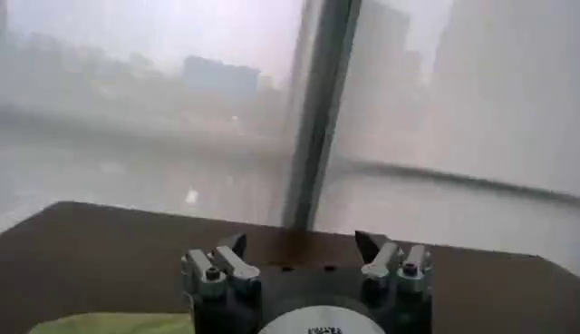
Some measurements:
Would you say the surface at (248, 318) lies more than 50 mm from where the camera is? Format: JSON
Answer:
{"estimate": true}
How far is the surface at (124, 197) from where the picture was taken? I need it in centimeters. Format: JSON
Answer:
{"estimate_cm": 55.3}
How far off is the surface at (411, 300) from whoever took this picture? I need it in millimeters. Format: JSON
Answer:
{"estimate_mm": 118}
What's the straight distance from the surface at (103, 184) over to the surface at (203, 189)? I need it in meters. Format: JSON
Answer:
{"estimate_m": 0.178}
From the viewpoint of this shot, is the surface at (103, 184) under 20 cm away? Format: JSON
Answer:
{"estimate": false}
